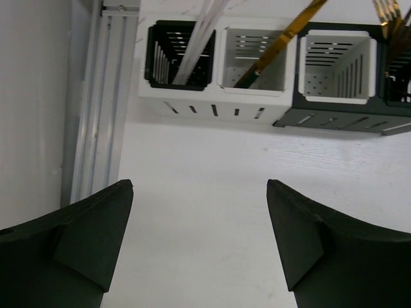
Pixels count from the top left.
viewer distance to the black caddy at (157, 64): 13 in.
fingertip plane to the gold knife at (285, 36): 8 in.
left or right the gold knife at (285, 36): Right.
